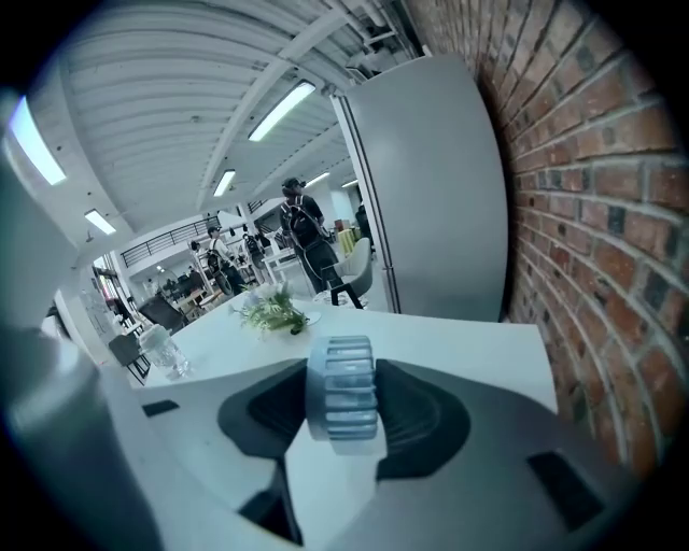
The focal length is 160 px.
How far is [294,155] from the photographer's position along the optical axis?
10.714 ft

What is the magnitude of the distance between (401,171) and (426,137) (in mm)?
161

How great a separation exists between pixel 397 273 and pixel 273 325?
579 millimetres

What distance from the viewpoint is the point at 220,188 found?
2707mm

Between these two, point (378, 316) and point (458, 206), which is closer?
point (378, 316)

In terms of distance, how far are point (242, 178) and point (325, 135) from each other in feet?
7.440

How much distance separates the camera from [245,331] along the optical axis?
446 mm

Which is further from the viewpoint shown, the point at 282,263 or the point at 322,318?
the point at 282,263

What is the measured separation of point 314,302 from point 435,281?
0.525 metres

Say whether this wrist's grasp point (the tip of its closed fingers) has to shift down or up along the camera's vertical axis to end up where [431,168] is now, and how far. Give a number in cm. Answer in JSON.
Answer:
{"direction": "up", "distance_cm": 44.8}

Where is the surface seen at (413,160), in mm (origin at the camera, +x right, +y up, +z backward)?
(251, 432, -502)

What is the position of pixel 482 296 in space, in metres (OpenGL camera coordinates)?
(0.584, -0.083, -0.573)

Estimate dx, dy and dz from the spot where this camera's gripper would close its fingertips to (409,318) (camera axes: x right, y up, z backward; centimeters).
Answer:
(13.8, -3.2, -21.3)

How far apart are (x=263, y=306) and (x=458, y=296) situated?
2.440 feet

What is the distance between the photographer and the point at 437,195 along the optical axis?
0.518m

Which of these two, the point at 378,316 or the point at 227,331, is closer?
the point at 378,316

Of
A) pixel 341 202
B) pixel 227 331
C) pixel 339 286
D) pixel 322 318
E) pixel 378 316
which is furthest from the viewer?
pixel 341 202

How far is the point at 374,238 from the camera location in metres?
0.729

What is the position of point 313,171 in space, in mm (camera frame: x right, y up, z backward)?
(-932, 3035, -4144)

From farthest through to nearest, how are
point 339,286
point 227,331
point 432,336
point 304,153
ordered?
point 304,153 → point 339,286 → point 227,331 → point 432,336

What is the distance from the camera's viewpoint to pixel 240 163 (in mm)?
2638

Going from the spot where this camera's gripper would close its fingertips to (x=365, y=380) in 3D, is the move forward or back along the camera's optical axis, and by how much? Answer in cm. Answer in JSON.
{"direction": "back", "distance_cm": 2.4}

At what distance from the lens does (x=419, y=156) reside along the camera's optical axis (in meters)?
0.485

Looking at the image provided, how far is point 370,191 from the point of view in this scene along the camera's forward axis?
640 millimetres

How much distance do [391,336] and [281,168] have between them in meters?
4.729

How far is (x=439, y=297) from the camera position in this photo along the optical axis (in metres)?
0.687

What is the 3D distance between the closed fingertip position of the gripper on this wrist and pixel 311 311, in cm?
36.6
